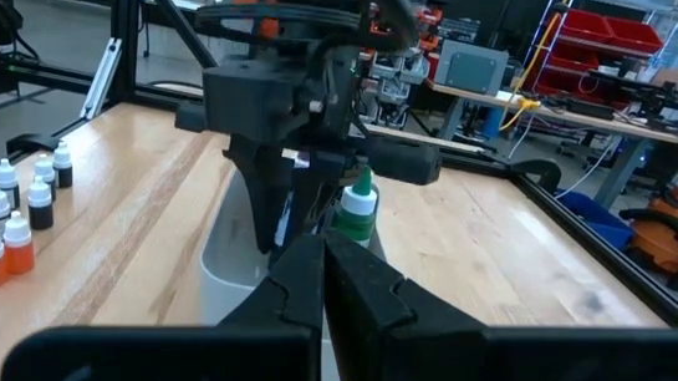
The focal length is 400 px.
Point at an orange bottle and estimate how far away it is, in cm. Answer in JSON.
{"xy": [19, 242], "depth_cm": 30.0}
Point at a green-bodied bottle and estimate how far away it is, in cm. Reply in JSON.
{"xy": [356, 209], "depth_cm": 31.8}
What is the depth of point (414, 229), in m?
0.494
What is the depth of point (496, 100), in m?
2.082
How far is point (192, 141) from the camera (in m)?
0.614
